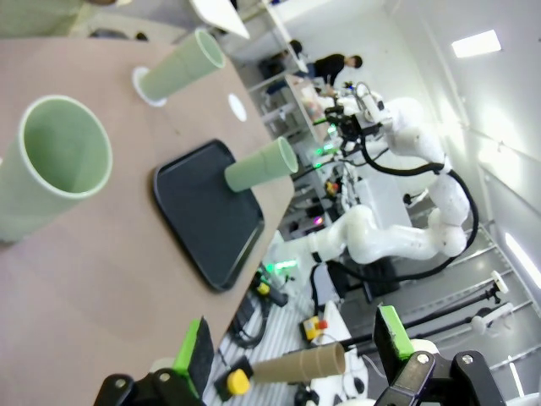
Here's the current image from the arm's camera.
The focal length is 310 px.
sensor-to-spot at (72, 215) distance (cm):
33.7
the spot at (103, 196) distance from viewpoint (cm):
39.4
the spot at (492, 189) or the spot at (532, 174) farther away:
spot at (492, 189)
